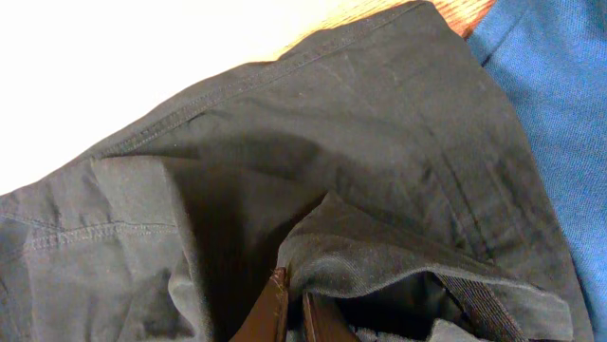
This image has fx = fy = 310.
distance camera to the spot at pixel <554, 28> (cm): 17
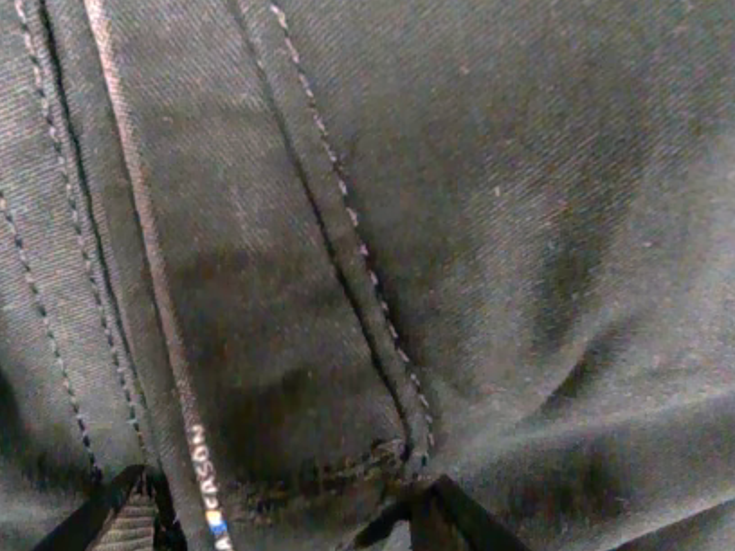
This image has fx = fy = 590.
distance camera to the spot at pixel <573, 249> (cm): 10
